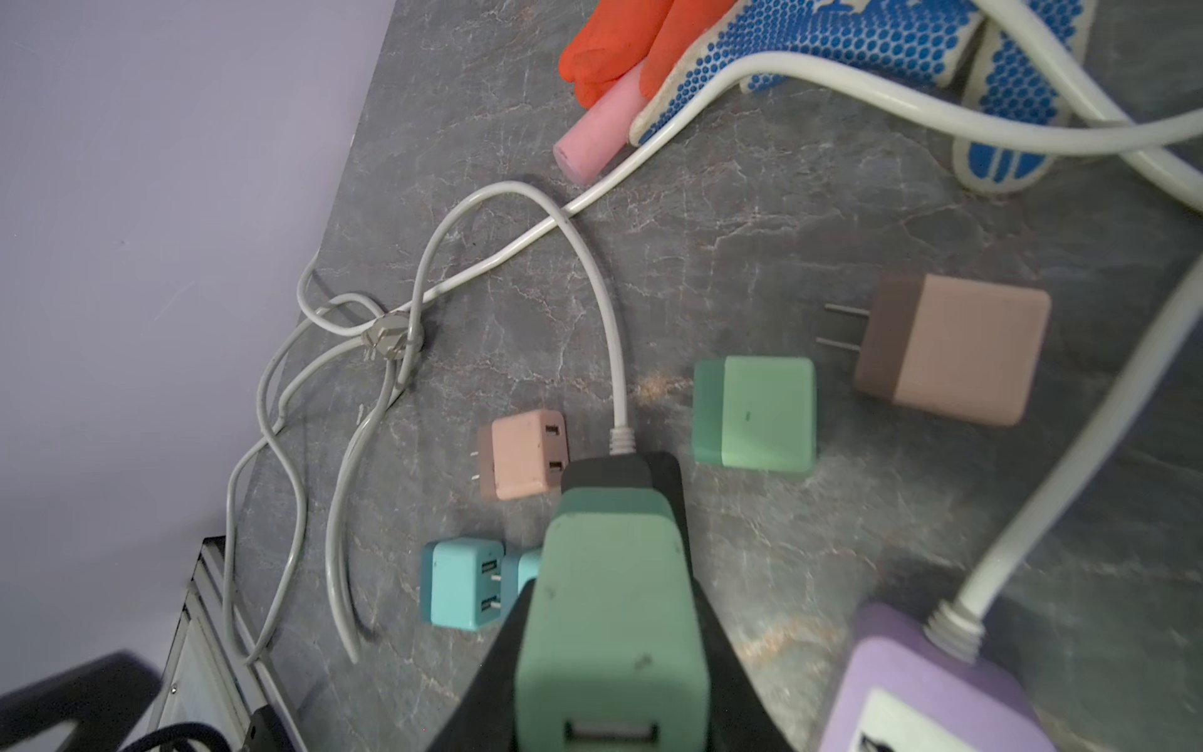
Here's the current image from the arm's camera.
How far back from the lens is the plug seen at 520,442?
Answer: 225 millimeters
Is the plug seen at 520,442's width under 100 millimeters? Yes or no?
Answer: yes
